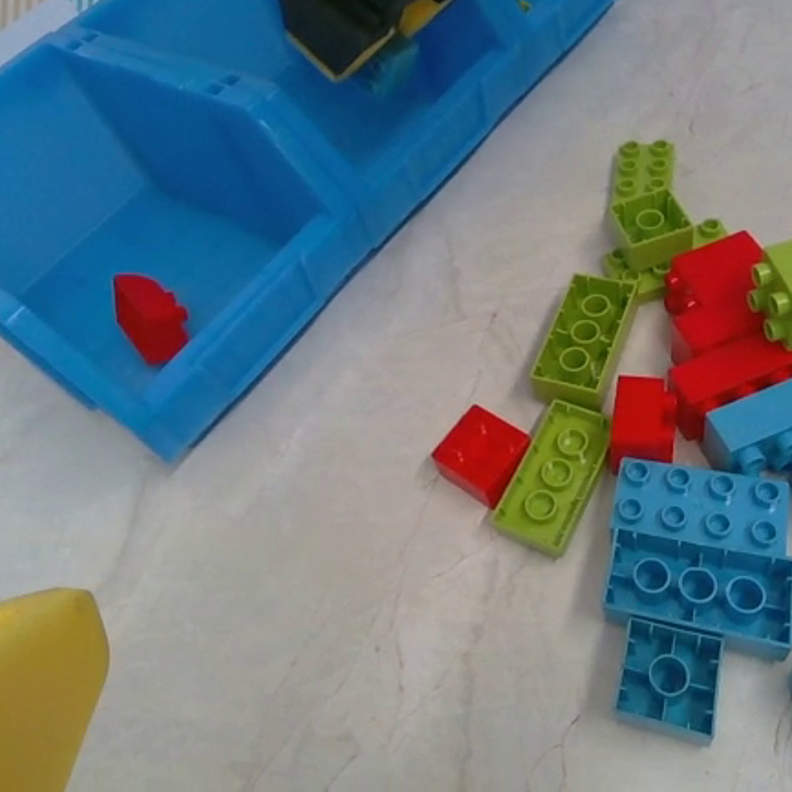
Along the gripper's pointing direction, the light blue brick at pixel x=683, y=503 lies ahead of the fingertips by 6 inches.
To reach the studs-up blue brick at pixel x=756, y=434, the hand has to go right.
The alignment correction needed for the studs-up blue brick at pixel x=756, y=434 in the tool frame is 4 inches to the right and 3 inches down.
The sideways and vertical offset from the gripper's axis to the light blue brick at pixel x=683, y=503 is 3 inches to the right and 4 inches down.
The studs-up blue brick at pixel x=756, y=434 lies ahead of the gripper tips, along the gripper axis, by 6 inches.
